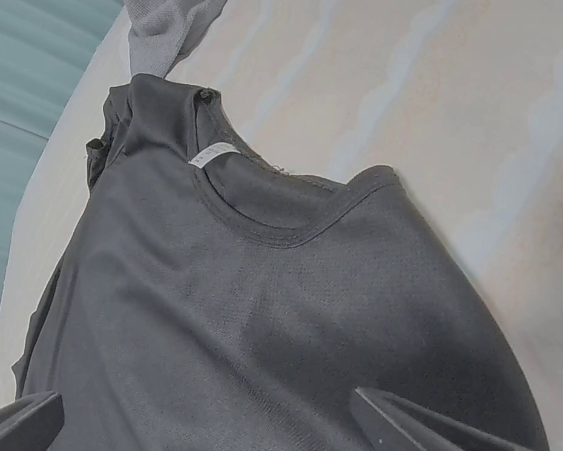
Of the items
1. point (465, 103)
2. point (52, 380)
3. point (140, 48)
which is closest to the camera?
point (465, 103)

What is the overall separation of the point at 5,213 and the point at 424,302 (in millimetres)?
2115

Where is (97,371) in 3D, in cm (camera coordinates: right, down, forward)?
(-15.7, 13.0, 22.6)

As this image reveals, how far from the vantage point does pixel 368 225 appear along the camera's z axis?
0.439ft

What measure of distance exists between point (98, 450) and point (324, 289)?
23.1 cm

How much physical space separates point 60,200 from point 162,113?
0.414 meters

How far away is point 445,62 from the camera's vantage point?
0.456 ft

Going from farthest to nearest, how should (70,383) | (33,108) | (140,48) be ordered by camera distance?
(33,108) → (140,48) → (70,383)

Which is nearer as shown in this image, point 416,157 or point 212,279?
point 416,157

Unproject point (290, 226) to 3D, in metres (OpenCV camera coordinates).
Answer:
(0.005, 0.000, 0.162)

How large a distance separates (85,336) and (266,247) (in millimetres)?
232

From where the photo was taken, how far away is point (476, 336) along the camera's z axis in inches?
3.84

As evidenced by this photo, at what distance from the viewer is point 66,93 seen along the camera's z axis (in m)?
1.240

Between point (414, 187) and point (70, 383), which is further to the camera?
point (70, 383)

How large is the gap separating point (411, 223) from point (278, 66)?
0.495ft

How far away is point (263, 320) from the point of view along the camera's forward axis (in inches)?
5.73

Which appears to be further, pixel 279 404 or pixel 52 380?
pixel 52 380

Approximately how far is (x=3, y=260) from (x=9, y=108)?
43.79 inches

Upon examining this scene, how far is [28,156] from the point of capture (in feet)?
4.276

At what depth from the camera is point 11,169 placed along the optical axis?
128.6 centimetres

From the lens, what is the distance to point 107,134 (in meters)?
0.362

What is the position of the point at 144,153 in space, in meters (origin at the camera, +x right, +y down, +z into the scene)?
(-0.138, -0.076, 0.297)

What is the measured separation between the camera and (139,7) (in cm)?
30.2
